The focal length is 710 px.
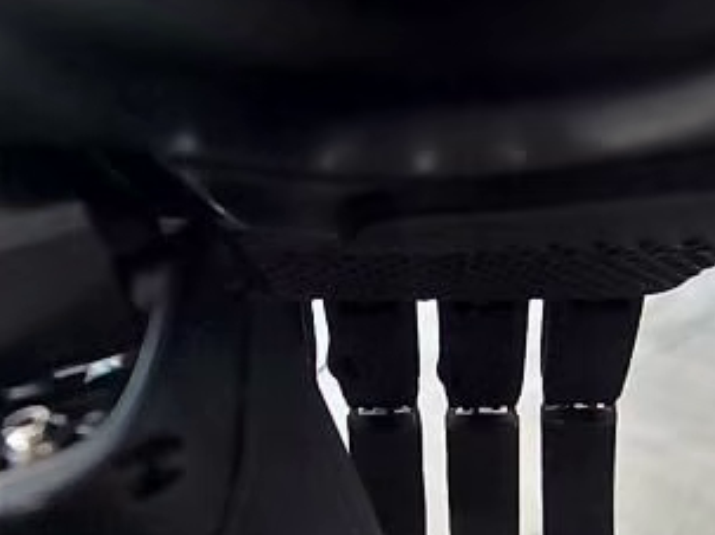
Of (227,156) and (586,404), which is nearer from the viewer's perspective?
(227,156)

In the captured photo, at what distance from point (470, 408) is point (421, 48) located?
0.341 ft

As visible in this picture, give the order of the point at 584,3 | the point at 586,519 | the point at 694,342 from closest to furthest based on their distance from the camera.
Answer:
the point at 584,3, the point at 586,519, the point at 694,342

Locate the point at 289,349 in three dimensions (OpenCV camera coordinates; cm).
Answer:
(-0.7, 0.8, 7.0)

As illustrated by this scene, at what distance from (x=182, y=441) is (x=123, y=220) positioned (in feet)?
0.061

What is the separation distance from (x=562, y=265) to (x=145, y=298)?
50 mm

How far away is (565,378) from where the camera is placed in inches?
5.42

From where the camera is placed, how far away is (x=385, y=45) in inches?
2.09

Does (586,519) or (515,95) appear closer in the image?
(515,95)

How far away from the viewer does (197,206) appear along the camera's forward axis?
0.213 ft

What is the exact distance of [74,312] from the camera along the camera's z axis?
0.059 m

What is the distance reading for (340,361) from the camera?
136mm

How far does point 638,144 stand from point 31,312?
0.050 meters

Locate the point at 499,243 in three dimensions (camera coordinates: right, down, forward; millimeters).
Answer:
(15, -2, 74)

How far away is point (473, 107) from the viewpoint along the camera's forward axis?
57 millimetres

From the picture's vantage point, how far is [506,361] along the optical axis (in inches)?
5.44

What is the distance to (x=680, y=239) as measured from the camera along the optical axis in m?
0.073

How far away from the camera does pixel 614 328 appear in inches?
4.99

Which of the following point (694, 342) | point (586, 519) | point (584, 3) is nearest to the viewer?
point (584, 3)

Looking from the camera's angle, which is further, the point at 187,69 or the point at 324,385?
the point at 324,385

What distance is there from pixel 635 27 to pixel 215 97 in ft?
0.100

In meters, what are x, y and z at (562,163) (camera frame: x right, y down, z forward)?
(0.017, -0.009, 0.060)

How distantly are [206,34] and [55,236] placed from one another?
0.019m
